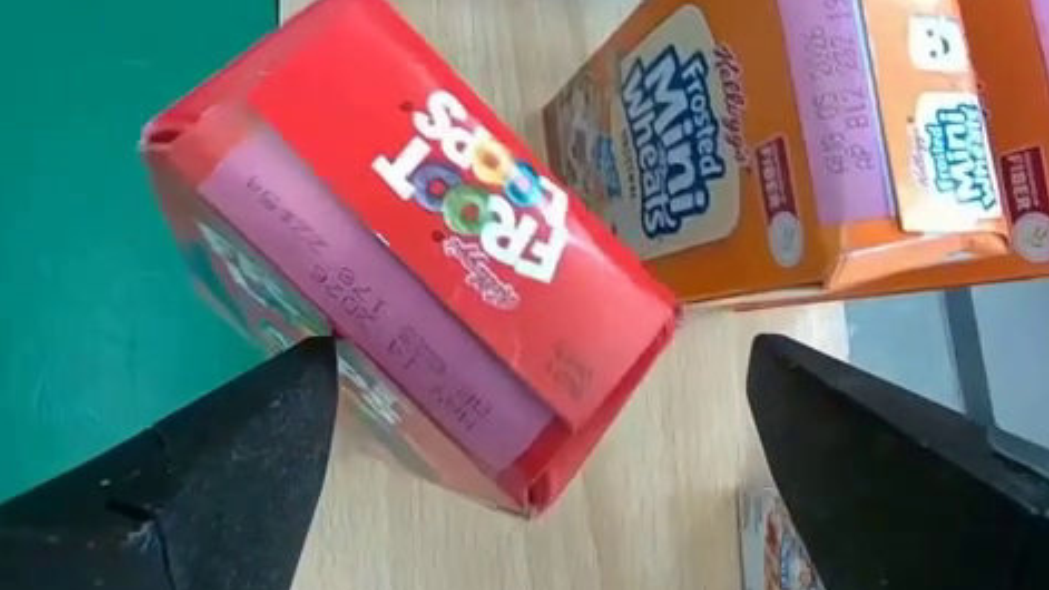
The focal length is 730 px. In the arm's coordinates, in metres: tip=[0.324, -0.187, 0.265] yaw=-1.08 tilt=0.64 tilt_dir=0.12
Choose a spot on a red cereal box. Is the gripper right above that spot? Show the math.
Red cereal box: at (408, 301)
Spot straight below the gripper: (564, 382)
Error right in the picture ≈ -0.024 m
Error up in the picture ≈ 0.010 m
Picture right, in the arm's axes = (cos(yaw), sin(yaw)) = (cos(-1.08), sin(-1.08)) = (0.471, -0.882)
Picture up, in the arm's axes = (-sin(yaw), cos(yaw)) = (0.882, 0.471)
Move = error right * picture right + error up * picture up = -0.024 * (0.471, -0.882) + 0.010 * (0.882, 0.471) = (-0.002, 0.026) m
Target = tip + move = (0.324, -0.187) + (-0.002, 0.026) = (0.322, -0.161) m
Length of the move = sqrt((-0.002)^2 + 0.026^2) = 0.026 m
Lined up (within 0.02 m)? 0.026 >= 0.02, so no
